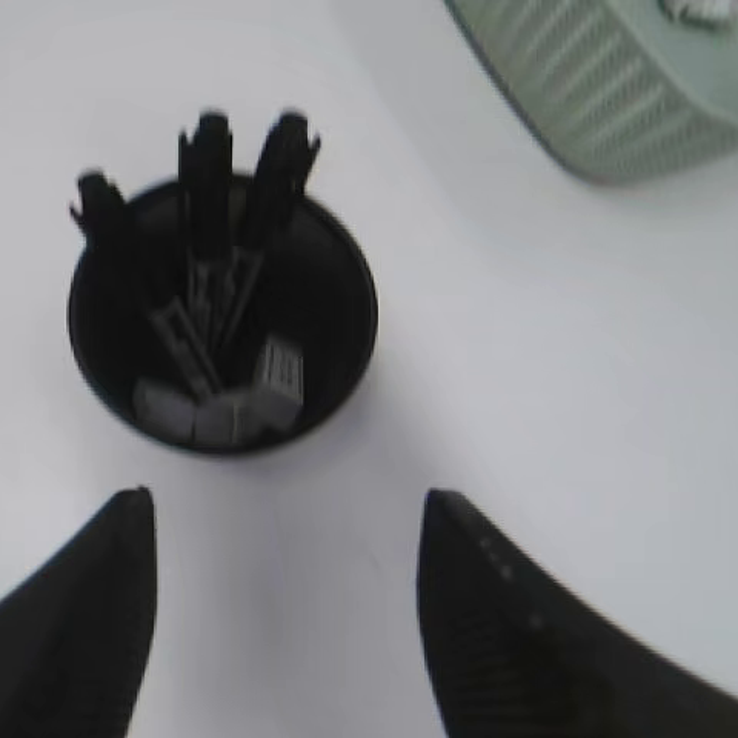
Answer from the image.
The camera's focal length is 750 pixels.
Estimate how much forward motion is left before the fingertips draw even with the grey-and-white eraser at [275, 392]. Roughly 0.088m.
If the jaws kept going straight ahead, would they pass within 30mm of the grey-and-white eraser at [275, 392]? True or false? true
